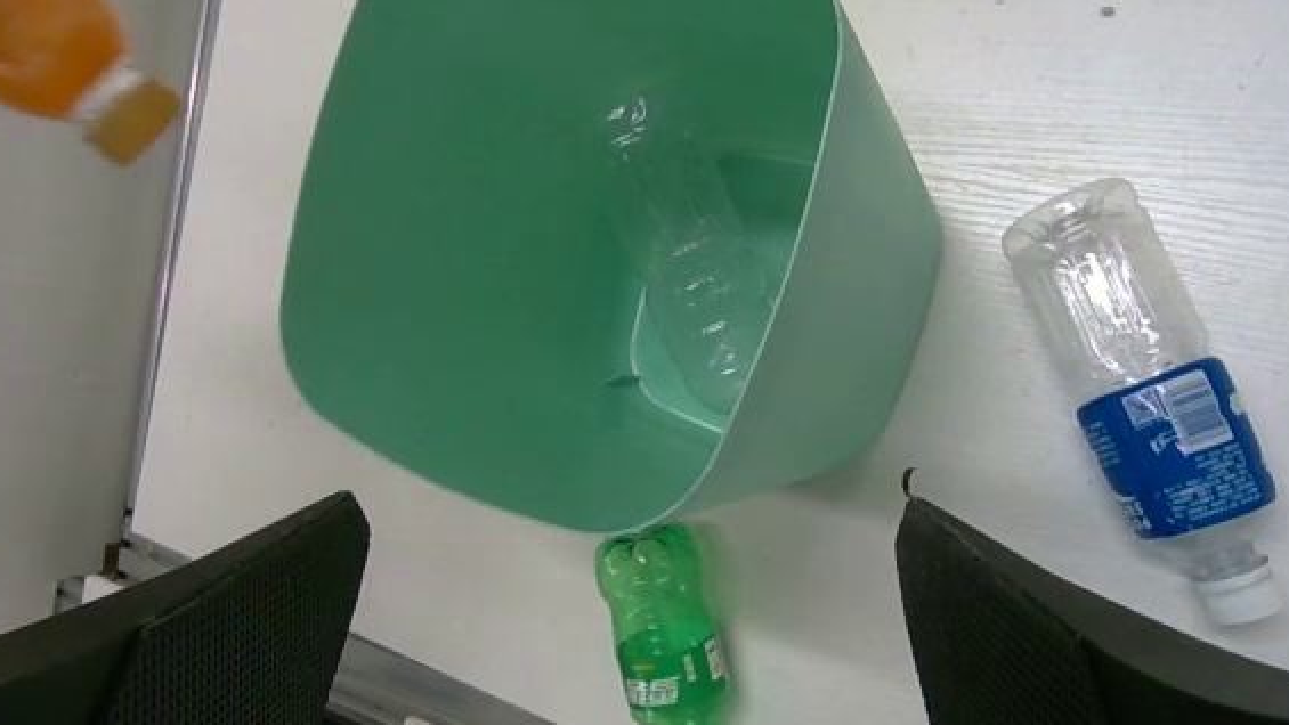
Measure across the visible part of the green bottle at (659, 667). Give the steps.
True span ≈ 5.7 cm
Edges: (623, 676), (721, 652)
Apparent span = √((721 − 623)² + (676 − 652)²) = 101 px
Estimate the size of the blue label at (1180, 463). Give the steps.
True span ≈ 6.7 cm
Edges: (1148, 381), (1205, 525)
Apparent span = √((1205 − 1148)² + (525 − 381)²) = 155 px
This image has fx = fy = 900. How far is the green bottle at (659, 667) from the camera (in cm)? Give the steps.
Depth = focal length × true span ÷ apparent span = 900 × 5.7 ÷ 101 = 50.8 cm
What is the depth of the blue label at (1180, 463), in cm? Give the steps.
Depth = focal length × true span ÷ apparent span = 900 × 6.7 ÷ 155 = 38.9 cm
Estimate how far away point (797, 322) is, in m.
0.280
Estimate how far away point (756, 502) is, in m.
0.539
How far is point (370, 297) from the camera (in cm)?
38.3
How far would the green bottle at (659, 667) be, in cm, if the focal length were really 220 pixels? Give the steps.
Depth = focal length × true span ÷ apparent span = 220 × 5.7 ÷ 101 = 12.4 cm
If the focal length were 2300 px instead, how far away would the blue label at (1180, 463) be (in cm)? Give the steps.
Depth = focal length × true span ÷ apparent span = 2300 × 6.7 ÷ 155 = 99.4 cm
